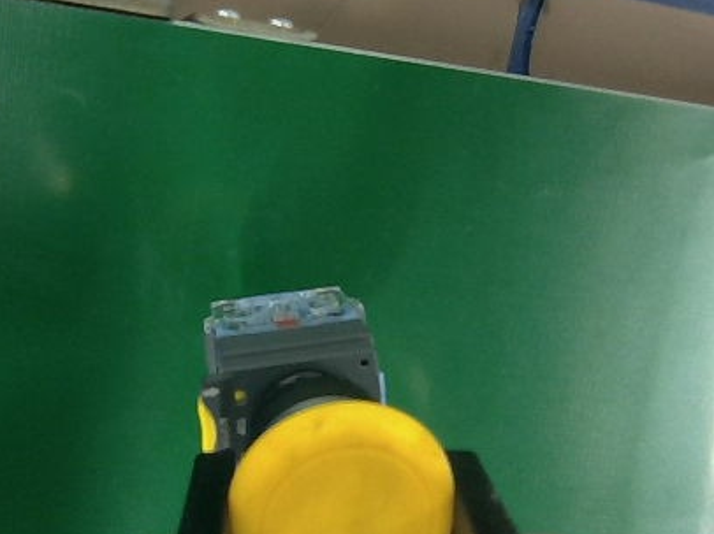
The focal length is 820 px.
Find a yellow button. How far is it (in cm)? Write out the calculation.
Location: (342, 494)
Edges: (231, 512), (451, 512)
Apparent span = 451 - 231 = 220 px
Actual span ≈ 3.6 cm
Depth = focal length × actual span / apparent span = 820 × 3.6 / 220 = 13.4 cm
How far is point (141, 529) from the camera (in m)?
0.228
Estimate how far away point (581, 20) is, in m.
0.304
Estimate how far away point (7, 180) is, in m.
0.207
